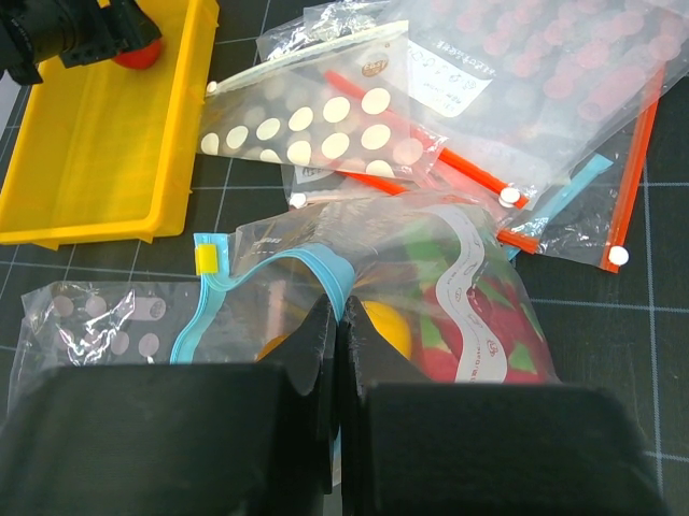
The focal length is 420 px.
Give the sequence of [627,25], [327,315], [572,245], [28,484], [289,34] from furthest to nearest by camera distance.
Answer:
[289,34] > [627,25] > [572,245] > [327,315] > [28,484]

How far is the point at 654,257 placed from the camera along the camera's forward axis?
339 millimetres

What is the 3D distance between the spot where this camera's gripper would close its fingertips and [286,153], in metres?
0.321

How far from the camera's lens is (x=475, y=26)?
0.433 m

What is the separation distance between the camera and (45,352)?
1.618 ft

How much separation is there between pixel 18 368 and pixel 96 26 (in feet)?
1.341

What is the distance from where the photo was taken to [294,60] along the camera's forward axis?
49.0 cm

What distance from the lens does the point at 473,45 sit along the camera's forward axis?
1.410 ft

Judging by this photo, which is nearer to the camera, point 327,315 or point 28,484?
point 28,484

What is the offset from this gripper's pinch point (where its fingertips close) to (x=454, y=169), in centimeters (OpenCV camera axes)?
(10.4, -10.0, 24.1)

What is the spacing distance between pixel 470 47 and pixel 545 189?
17.4 cm

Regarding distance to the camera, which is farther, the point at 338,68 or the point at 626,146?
the point at 338,68

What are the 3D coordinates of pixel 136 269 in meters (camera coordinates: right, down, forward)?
(-0.247, 0.014, 0.494)

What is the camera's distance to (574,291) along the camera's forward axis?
349mm

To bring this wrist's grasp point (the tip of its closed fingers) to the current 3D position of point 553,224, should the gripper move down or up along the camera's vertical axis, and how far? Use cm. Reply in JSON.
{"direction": "up", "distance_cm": 4.7}

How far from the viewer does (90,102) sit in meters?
0.601

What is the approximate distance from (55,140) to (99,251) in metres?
0.182

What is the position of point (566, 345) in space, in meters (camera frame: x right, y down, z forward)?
(0.179, 0.071, 0.340)

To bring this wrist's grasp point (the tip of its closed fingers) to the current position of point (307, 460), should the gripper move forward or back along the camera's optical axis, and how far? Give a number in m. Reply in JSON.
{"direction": "back", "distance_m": 0.089}

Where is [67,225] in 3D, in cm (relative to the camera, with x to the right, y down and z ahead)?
(-36.4, -4.2, 54.5)

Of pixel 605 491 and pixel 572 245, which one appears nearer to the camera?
pixel 605 491

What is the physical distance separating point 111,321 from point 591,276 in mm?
495

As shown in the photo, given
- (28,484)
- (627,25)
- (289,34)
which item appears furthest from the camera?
(289,34)

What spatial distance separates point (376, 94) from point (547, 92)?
16.2 centimetres

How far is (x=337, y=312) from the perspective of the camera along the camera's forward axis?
0.419 feet

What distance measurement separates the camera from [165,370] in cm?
3.5

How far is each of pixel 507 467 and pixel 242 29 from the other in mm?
636
